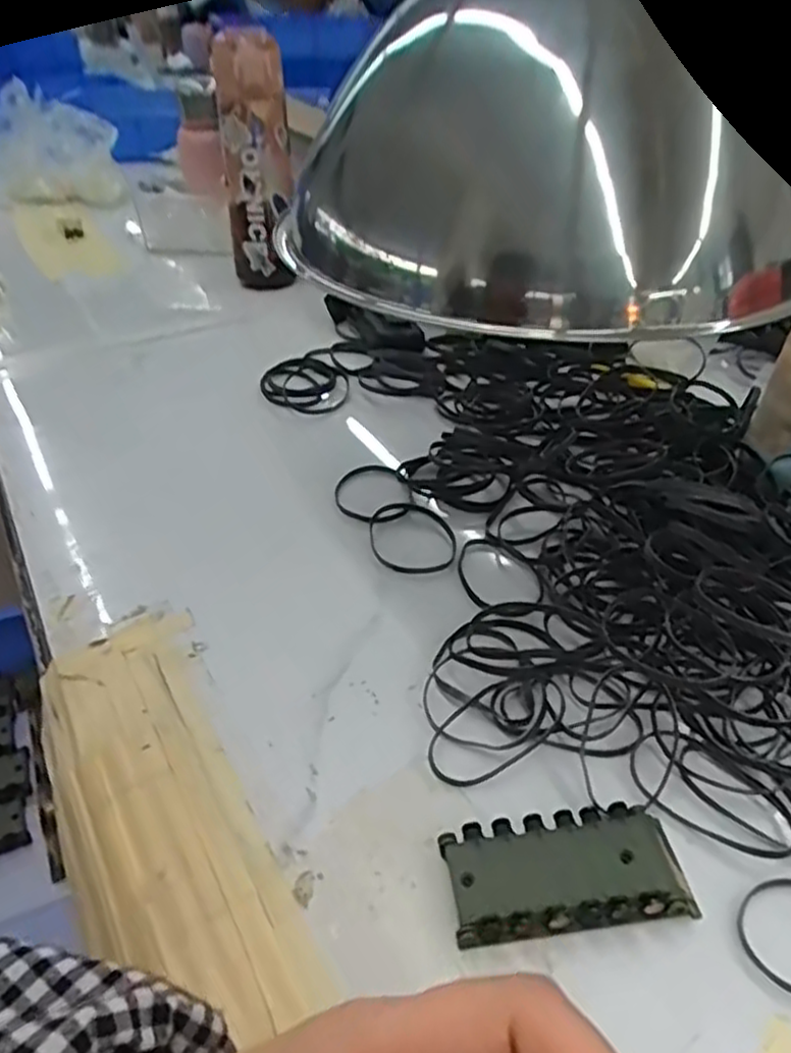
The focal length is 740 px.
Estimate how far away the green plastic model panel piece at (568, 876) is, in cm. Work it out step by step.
Opposite edges: (452, 893), (679, 862)
Physical size ≈ 9.2 cm
Size in pixels = sqrt((679 - 452)^2 + (893 - 862)^2) = 229 px
Distance = focal length * physical size / size in pixels = 740 * 9.2 / 229 = 29.7 cm
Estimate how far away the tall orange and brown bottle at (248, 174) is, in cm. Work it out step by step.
Opposite edges: (243, 26), (275, 289)
Physical size ≈ 27.5 cm
Size in pixels = sqrt((275 - 243)^2 + (289 - 26)^2) = 265 px
Distance = focal length * physical size / size in pixels = 740 * 27.5 / 265 = 76.8 cm
